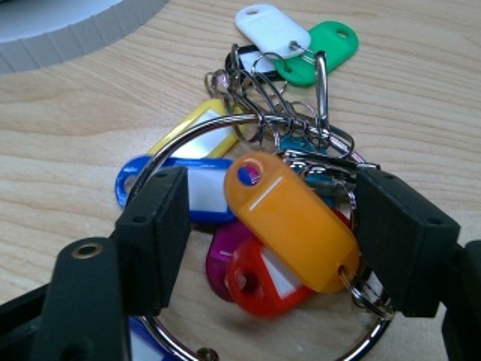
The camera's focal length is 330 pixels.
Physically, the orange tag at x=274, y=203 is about 4.0 centimetres in length.
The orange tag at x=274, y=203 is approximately 1.9 centimetres in width.
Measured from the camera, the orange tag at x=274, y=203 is 9.0 centimetres away.
